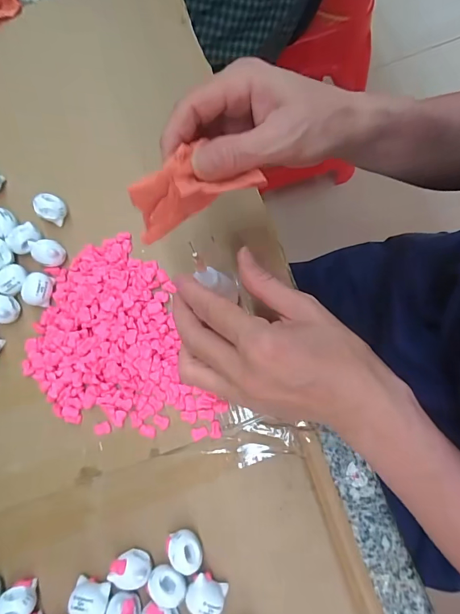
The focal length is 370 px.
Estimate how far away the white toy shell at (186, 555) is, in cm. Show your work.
Edge pixels: (185, 528), (185, 576)
Real size ≈ 3.3 cm
Size in pixels = 576 − 528 = 48 px
Distance = focal length × real size ÷ size in pixels = 370 × 3.3 ÷ 48 = 25.4 cm
